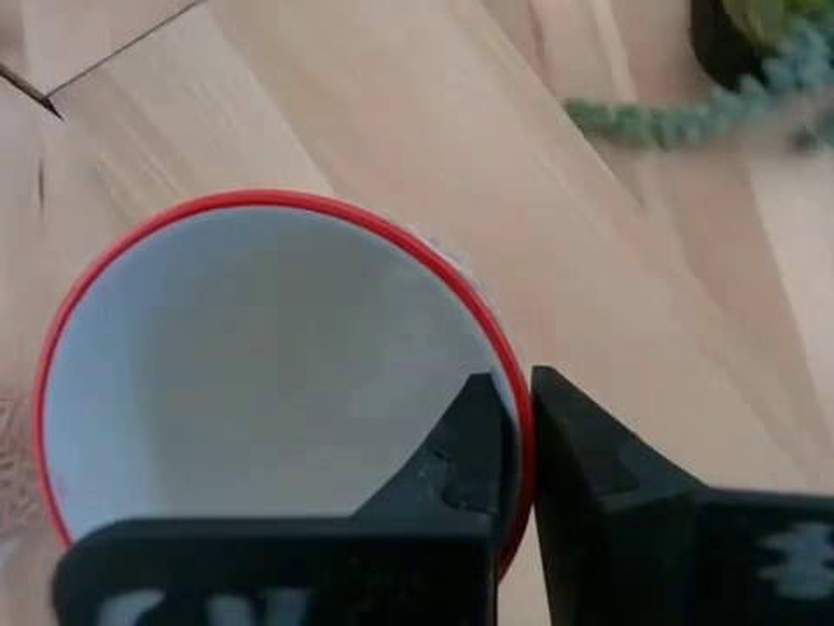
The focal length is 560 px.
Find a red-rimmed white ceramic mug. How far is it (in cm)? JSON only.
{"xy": [273, 336], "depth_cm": 11.1}
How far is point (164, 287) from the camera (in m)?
0.102
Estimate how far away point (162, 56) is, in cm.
28.5
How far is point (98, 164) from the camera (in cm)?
27.7
